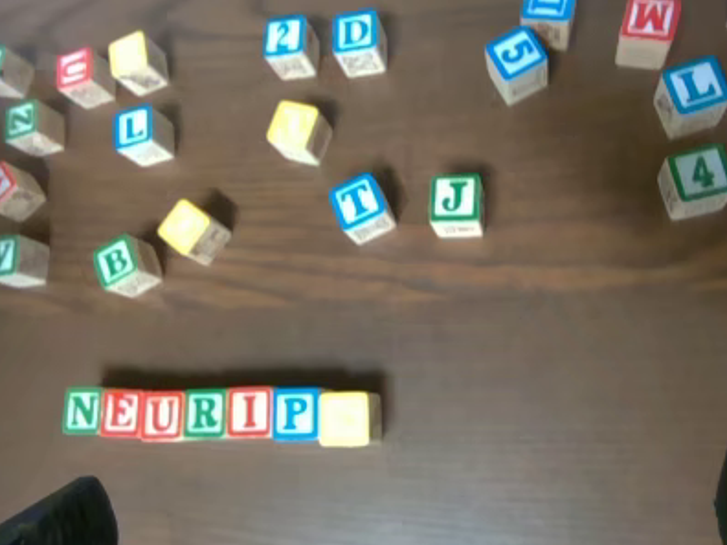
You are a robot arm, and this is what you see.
### How much farther forward along the gripper's pointing direction is the yellow-lettered cube at 351,408 than the fingertips?
~21.6 centimetres

### For alignment with the yellow-lettered cube at 351,408, what lateral step should the arm take?
left by 2.7 centimetres

### Suppose you drive the end effector forward by 56 centimetres. Would you still come up short of the green-faced block at 204,399? (Y/N)
N

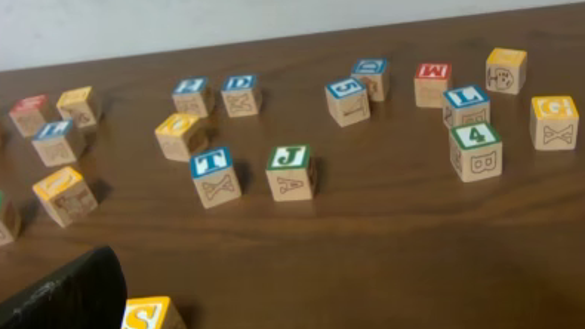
### How much farther forward along the gripper's pointing direction is the yellow-lettered cube at 62,191 than the fingertips?
~22.6 centimetres

### For alignment with the yellow-lettered cube at 62,191, what lateral step should the arm take?
left by 22.0 centimetres

